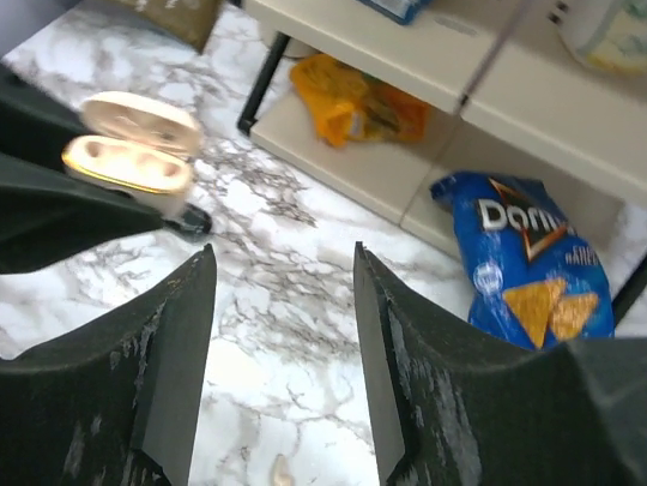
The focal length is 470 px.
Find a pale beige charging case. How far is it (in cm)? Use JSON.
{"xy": [146, 147], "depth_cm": 20.3}
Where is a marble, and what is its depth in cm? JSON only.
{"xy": [284, 393], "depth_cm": 48.8}
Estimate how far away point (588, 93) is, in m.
0.420
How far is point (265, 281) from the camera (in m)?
0.550
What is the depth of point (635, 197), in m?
0.371
